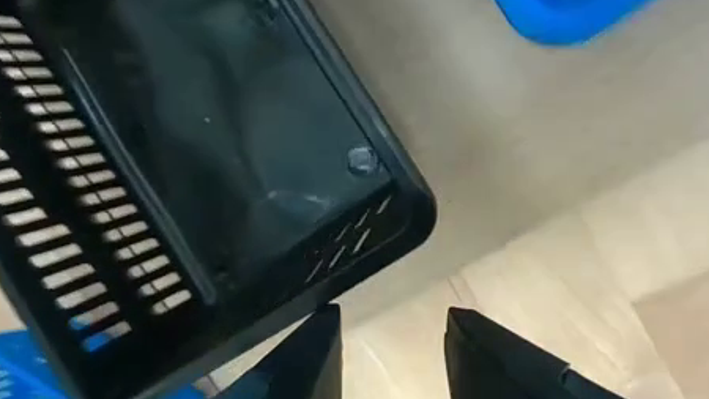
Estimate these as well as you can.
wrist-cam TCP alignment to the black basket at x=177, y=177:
left by 7.1 centimetres and up by 1.3 centimetres
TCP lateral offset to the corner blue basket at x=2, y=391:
left by 17.5 centimetres
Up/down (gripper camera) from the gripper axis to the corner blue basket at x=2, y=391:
down
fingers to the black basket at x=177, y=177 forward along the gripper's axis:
7.8 centimetres
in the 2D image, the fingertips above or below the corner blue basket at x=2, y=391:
above
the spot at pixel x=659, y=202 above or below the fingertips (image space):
above
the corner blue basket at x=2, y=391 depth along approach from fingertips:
10.3 centimetres
